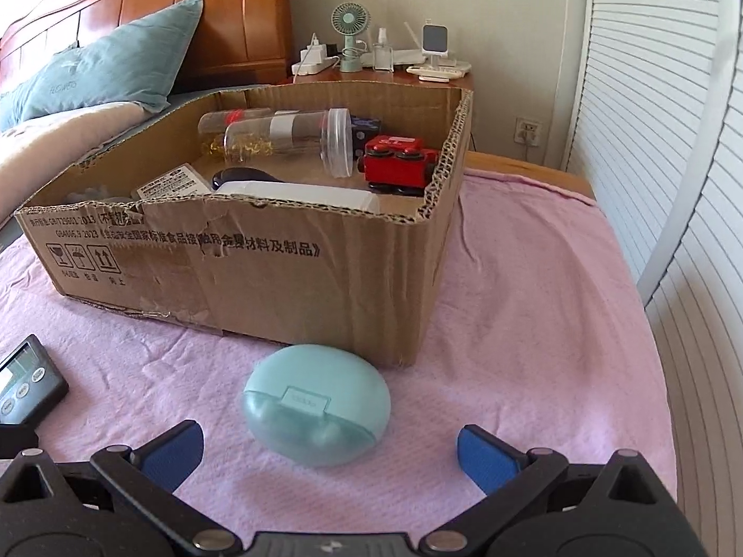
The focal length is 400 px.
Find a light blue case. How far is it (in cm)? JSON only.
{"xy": [316, 405], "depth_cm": 14.4}
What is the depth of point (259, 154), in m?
0.289
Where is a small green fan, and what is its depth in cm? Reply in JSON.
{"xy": [351, 17], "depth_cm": 78.2}
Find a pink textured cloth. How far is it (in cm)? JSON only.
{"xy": [539, 350], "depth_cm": 17.7}
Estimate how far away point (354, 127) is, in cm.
28.5
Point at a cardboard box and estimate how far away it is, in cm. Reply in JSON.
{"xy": [284, 272], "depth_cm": 14.8}
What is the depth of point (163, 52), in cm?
79.4
